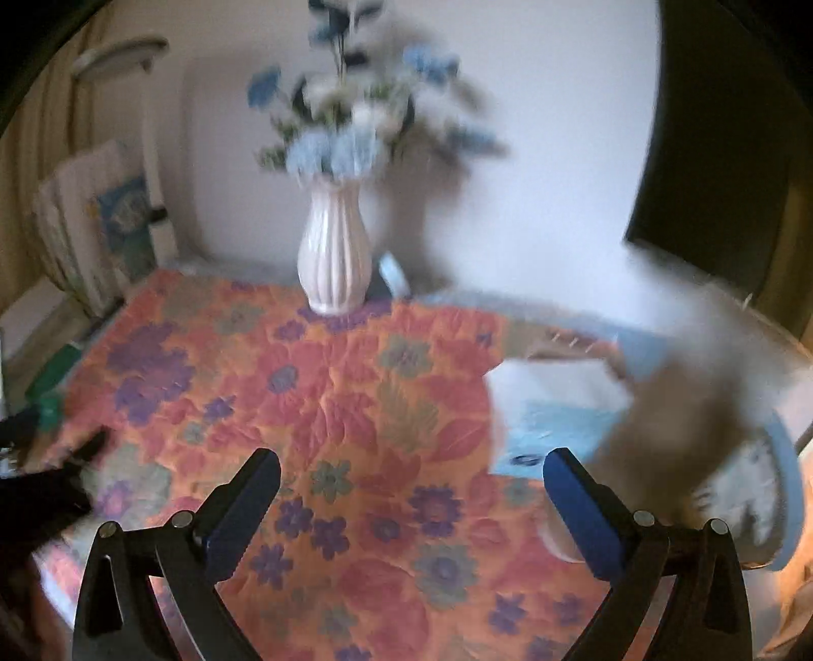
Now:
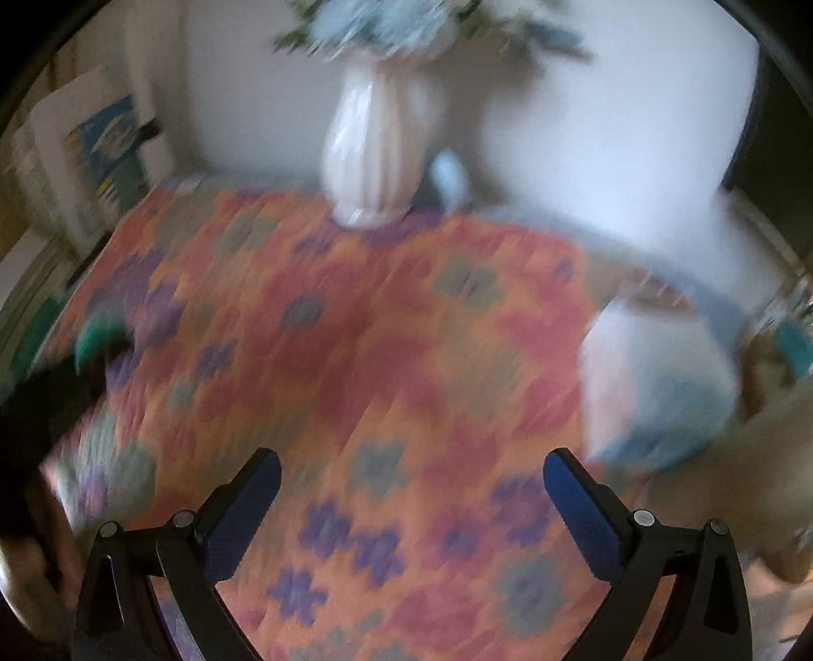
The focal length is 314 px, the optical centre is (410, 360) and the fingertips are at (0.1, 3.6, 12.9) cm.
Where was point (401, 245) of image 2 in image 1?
[357, 328]
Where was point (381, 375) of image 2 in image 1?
[338, 420]
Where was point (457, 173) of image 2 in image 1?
[397, 272]
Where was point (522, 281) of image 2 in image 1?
[449, 350]
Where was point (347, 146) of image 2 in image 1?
[314, 256]
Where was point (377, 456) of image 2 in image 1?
[331, 471]
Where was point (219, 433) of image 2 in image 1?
[222, 459]
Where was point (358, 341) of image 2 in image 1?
[322, 397]
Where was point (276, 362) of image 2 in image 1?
[263, 412]
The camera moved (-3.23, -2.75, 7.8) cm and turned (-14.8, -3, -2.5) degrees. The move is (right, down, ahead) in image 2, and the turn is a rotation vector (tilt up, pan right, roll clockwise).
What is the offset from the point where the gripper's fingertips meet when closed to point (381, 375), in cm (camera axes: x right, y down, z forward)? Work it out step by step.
Match in image 1: (338, 420)
Lens distortion: too large to triangulate
Estimated depth ~ 18.3 cm
Right of the camera = (x - centre x) * depth / focal length = (381 - 410) * 18.3 / 314 = -1.7 cm
Down from the camera = (y - centre y) * depth / focal length = (375 - 360) * 18.3 / 314 = 0.9 cm
From the fingertips = (right, down, depth) - fingertips = (-1.7, 0.9, 18.3) - (0.1, 3.6, 12.9) = (-1.8, -2.7, 5.4) cm
Would closing now pinch that exact spot? no
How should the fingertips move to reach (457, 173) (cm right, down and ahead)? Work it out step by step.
Match in image 1: (397, 272)
Lens distortion: too large to triangulate
Estimated depth ~ 24.1 cm
Right of the camera ~ 4.2 cm
Down from the camera ~ -16.7 cm
From the fingertips = (right, down, depth) - fingertips = (4.2, -16.7, 24.1) - (0.1, 3.6, 12.9) = (4.1, -20.3, 11.2) cm
Would closing now pinch that exact spot? no
